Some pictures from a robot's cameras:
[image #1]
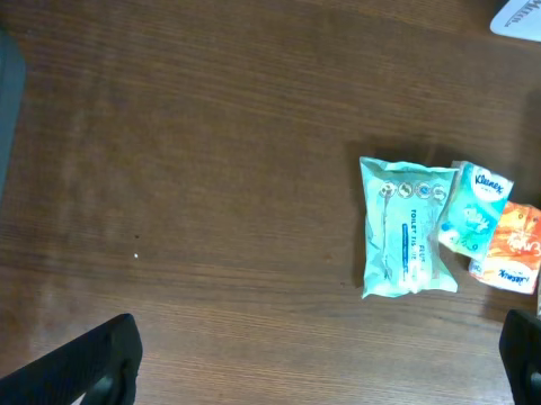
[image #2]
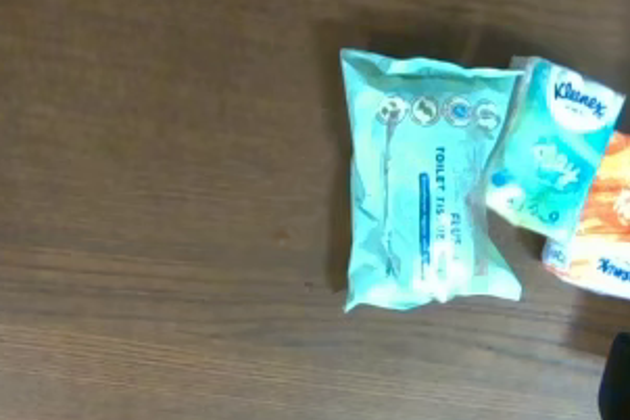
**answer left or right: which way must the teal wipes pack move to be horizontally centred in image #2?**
left

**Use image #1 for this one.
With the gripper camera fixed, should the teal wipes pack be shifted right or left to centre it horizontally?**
left

